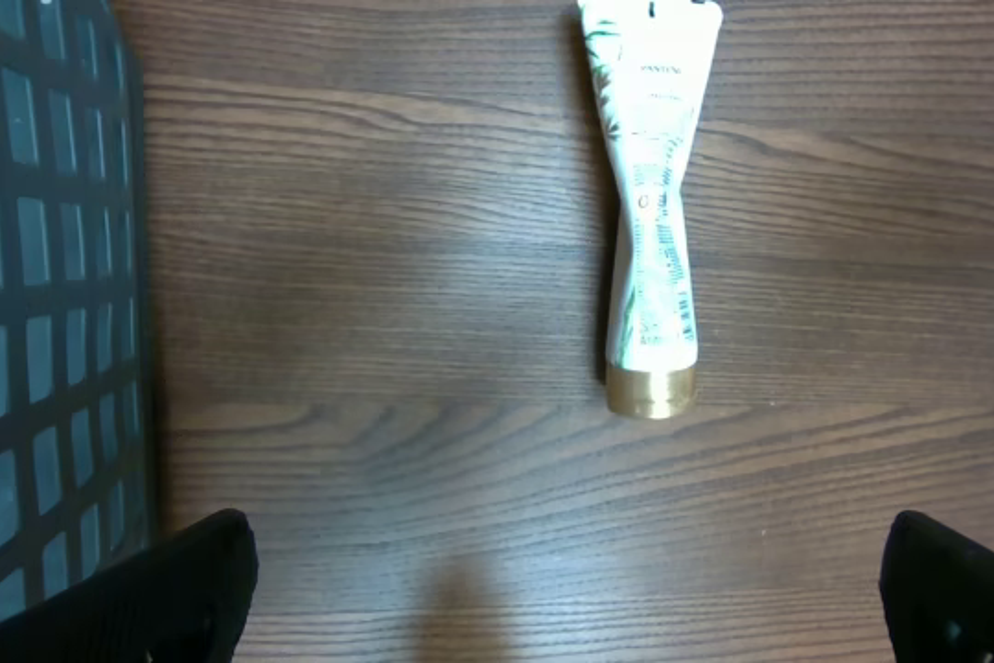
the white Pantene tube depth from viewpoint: 28.2 cm
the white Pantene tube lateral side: Right
